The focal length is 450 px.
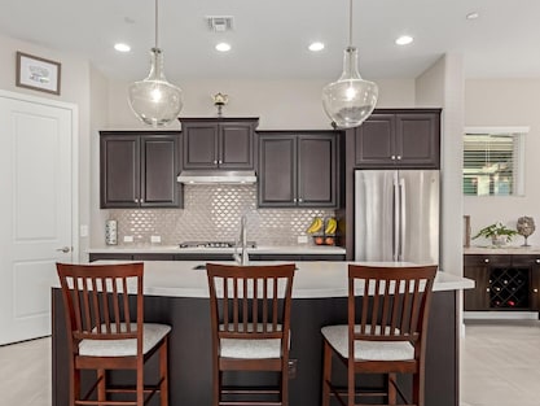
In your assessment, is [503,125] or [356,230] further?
[503,125]

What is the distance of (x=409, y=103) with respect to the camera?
6.09 m

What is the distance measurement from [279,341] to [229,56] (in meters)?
3.66

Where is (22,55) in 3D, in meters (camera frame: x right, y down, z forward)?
(-2.51, -1.50, 4.47)

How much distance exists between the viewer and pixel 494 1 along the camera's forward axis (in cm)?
395

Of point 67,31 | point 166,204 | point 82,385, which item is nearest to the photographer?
point 82,385

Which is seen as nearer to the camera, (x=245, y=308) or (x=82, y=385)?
(x=245, y=308)

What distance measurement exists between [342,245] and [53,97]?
365cm

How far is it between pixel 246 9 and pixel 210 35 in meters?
0.65

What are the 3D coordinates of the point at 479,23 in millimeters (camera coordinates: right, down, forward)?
(1935, -1652, 4413)

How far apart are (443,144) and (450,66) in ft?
2.79

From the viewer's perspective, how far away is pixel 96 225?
17.6ft

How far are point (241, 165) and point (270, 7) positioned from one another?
1999 millimetres

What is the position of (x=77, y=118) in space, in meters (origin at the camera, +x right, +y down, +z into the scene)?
(-2.15, -0.93, 4.92)

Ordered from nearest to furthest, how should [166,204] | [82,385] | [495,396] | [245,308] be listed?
[245,308]
[82,385]
[495,396]
[166,204]

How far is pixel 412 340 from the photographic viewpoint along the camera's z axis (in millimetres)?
2267

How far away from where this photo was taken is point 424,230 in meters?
5.02

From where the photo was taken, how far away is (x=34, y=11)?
3.85 m

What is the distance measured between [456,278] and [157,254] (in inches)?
128

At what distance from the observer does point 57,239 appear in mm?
4695

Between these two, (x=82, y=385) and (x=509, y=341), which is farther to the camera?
(x=509, y=341)

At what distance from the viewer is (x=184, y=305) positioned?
272 cm

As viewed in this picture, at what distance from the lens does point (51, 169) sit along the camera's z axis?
4.67m
